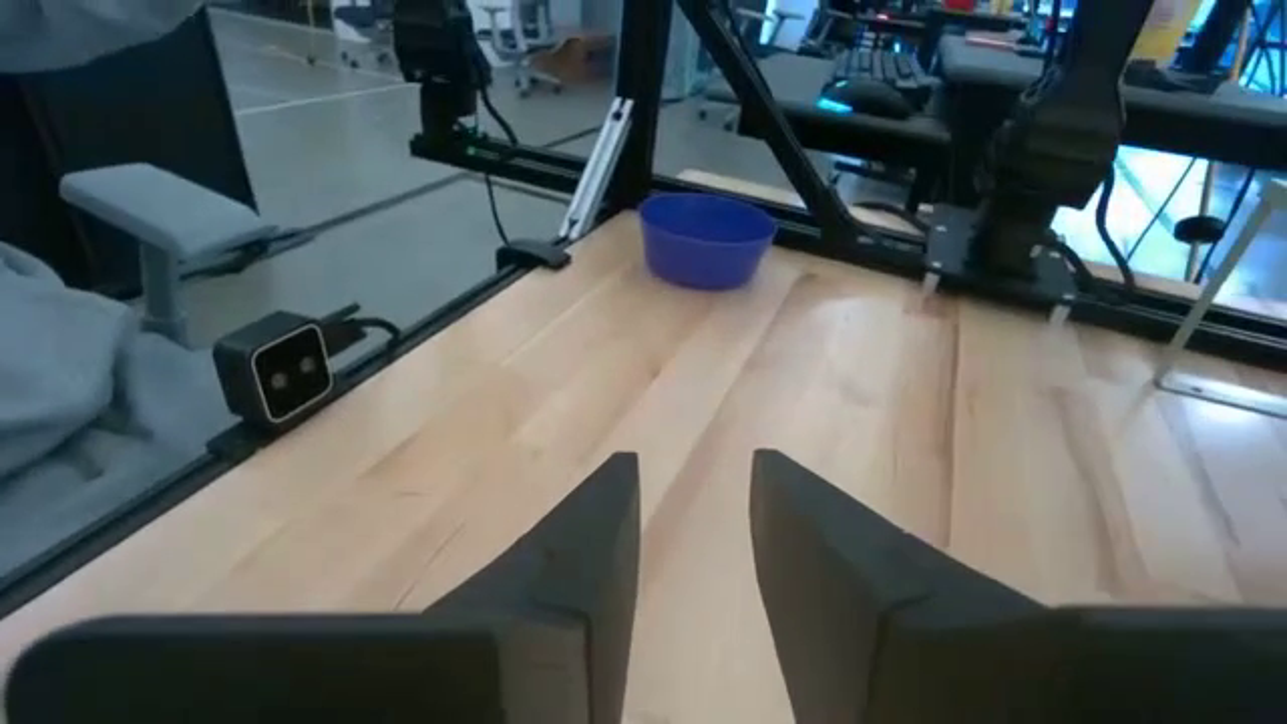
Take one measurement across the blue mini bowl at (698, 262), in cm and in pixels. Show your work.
Physical size: about 10.3 cm
Edge pixels: (644, 241), (771, 241)
Size in the image = 771 - 644 = 127 px
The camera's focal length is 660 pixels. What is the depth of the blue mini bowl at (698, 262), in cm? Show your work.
Distance from the camera = focal length * physical size / size in the image = 660 * 10.3 / 127 = 53.5 cm
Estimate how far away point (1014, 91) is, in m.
0.829
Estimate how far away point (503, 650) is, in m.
0.035
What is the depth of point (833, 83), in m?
0.968
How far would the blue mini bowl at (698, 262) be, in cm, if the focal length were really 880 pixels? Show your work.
Distance from the camera = focal length * physical size / size in the image = 880 * 10.3 / 127 = 71.4 cm
